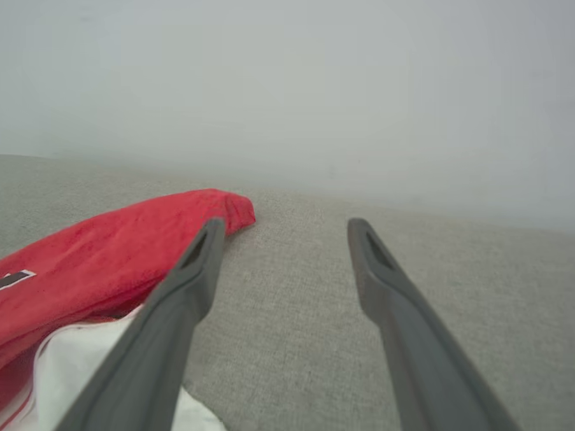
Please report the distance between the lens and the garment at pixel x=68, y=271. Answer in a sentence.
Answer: In camera coordinates, the garment at pixel x=68, y=271 has a depth of 7.5 inches.
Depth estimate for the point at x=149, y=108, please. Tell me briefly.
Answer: The point at x=149, y=108 is at a depth of 19.9 inches.
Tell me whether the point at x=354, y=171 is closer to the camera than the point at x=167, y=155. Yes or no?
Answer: yes
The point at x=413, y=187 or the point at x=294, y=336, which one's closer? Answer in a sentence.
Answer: Looking at the point at x=294, y=336 and the point at x=413, y=187, what sits nearer the lens is the point at x=294, y=336.
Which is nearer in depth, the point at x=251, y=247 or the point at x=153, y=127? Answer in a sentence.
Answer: Comparing the point at x=251, y=247 and the point at x=153, y=127, the smaller distance from the camera belongs to the point at x=251, y=247.
